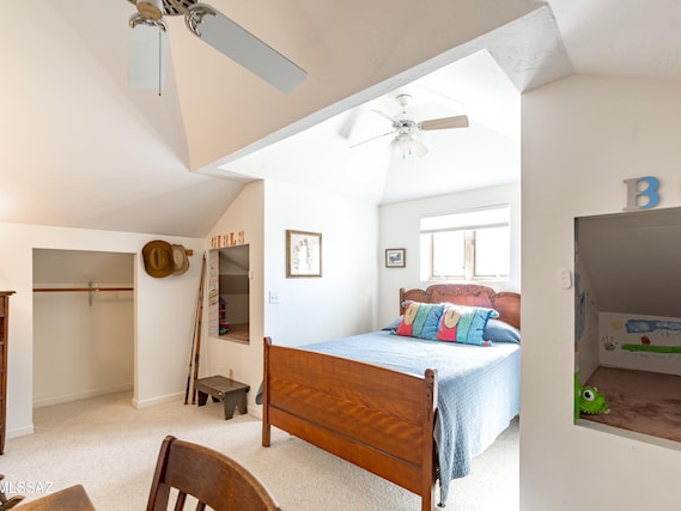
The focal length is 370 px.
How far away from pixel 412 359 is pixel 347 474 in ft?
2.89

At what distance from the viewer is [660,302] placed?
79.5 inches

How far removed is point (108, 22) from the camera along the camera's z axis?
206 cm

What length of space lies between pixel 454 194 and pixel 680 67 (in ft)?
9.77

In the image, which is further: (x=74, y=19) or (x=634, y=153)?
(x=74, y=19)

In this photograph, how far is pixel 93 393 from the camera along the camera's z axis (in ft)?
13.0

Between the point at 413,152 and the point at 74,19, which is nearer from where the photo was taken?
the point at 74,19

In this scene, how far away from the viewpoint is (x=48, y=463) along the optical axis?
2536mm

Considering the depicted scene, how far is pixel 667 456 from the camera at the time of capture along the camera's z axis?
50.4 inches

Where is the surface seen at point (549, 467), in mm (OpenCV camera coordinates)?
(867, 879, 1541)

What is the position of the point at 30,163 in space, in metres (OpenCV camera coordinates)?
(-2.27, -0.67, 2.62)

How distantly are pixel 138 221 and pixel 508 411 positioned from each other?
3.63 meters

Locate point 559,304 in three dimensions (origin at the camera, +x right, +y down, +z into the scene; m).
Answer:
(0.91, 0.20, 1.55)

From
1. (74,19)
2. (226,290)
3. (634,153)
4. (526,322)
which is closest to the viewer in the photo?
(634,153)

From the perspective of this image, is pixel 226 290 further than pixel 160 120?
Yes

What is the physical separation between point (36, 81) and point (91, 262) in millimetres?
2174

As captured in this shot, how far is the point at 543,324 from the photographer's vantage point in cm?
159

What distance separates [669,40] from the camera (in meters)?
1.05

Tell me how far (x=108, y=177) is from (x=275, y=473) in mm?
2623

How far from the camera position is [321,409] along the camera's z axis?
2439 millimetres

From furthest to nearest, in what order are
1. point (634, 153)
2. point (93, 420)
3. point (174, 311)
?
1. point (174, 311)
2. point (93, 420)
3. point (634, 153)

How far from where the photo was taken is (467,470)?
202cm

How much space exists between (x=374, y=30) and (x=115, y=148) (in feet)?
7.34
